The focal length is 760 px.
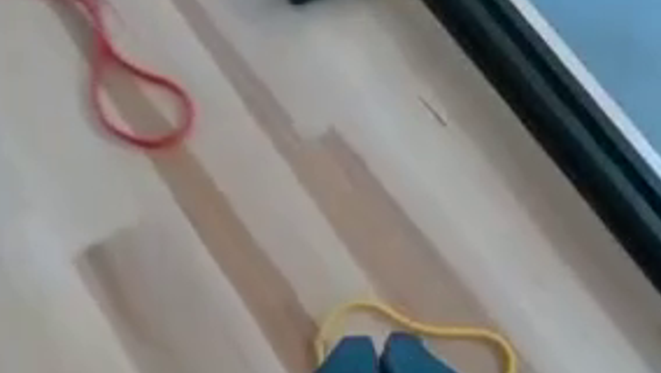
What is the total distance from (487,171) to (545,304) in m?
0.06

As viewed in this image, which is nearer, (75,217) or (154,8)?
(75,217)

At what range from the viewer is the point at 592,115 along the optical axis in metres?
0.31

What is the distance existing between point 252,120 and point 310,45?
0.145 feet

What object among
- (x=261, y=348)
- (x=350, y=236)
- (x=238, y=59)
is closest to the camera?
(x=261, y=348)

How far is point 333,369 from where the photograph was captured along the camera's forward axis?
0.09 meters

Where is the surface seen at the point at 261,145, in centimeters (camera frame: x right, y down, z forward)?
(-2.7, -1.5, 29.7)

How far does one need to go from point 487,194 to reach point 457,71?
0.188 ft

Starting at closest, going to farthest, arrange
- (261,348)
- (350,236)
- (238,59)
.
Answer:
(261,348)
(350,236)
(238,59)

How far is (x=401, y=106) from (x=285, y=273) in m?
0.09

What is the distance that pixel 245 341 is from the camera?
264 millimetres

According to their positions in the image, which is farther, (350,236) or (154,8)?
(154,8)

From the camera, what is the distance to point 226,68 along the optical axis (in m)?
0.31

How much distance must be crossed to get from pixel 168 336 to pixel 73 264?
43mm

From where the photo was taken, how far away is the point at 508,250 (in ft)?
0.97

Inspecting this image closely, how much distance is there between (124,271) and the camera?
0.27 meters

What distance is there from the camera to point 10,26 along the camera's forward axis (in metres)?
0.30

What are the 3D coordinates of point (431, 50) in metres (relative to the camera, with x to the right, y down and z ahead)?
(0.043, -0.058, 0.330)

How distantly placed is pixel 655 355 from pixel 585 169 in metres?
0.08

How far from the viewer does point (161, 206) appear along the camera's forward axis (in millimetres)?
280

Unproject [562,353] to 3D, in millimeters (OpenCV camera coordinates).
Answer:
(87, 63, 283)

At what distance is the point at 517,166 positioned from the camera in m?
0.31
